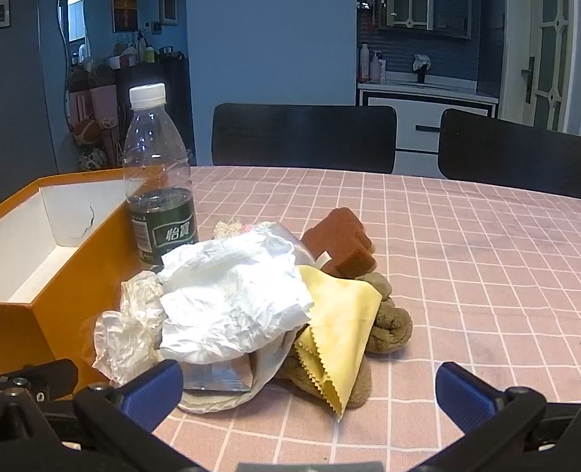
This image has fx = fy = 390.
<question>I want to know how far the point at (433,57) is from the camera. I need it in metres.</question>
<answer>2.2 m.</answer>
<question>which one is more distant the crumpled white tissue near (233,305) or the point at (66,19)</question>
<answer>The point at (66,19).</answer>
<question>The point at (217,411) further away than the point at (410,57)? Return a boolean.</question>
<answer>False</answer>
<question>Say the depth of the point at (439,56). I need it in metres.</question>
<answer>2.2 m.</answer>
<question>At what distance from the camera does the point at (172,298) appear (metres)?</question>
<answer>0.3 m.</answer>
<question>Using depth, how far is the point at (66,19) from the crumpled white tissue near (233,305) (metres)?</question>
<answer>3.0 m.</answer>
